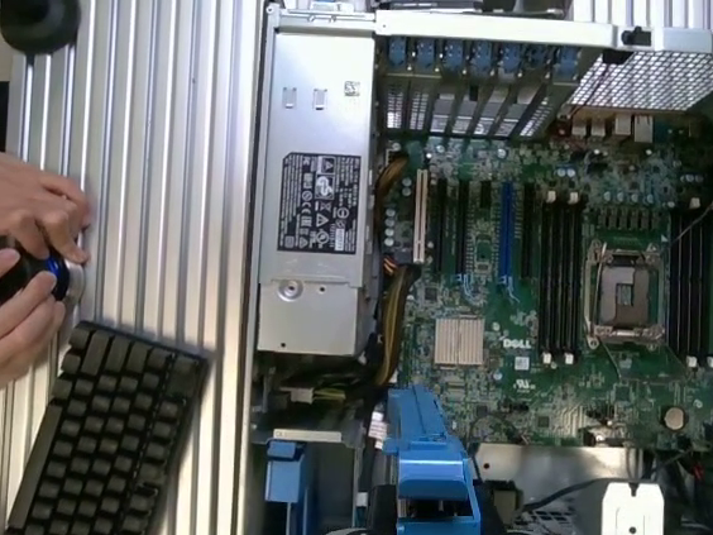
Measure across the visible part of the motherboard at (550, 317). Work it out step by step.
Actual size ≈ 29.1 cm
Endpoints: (549, 138), (552, 444)
Size in the image = √((552 - 549)² + (444 - 138)²) = 306 px
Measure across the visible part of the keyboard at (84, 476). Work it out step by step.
Actual size ≈ 12.1 cm
Endpoints: (29, 458), (157, 502)
Size in the image = √((157 - 29)² + (502 - 458)²) = 135 px
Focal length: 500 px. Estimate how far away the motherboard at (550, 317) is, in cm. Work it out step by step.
Depth = focal length · actual size / size in the image = 500 · 29.1 / 306 = 47.5 cm
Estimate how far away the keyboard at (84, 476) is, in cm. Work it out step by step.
Depth = focal length · actual size / size in the image = 500 · 12.1 / 135 = 44.8 cm
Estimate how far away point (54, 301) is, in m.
0.459
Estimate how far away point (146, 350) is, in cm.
44.7
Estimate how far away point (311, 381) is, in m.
0.384
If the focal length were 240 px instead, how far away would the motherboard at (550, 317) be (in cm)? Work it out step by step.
Depth = focal length · actual size / size in the image = 240 · 29.1 / 306 = 22.8 cm
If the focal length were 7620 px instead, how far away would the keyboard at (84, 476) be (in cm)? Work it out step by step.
Depth = focal length · actual size / size in the image = 7620 · 12.1 / 135 = 683.0 cm
